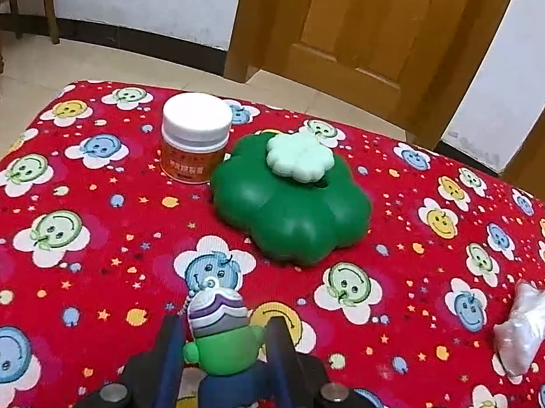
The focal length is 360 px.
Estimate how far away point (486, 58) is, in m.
0.964
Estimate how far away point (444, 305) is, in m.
0.183
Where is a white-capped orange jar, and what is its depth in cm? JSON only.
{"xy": [196, 141], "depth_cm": 19.1}
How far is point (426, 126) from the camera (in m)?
1.286
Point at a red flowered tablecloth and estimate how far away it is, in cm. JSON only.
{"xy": [60, 257], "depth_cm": 16.3}
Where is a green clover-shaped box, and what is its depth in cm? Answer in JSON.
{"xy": [292, 205], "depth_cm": 18.2}
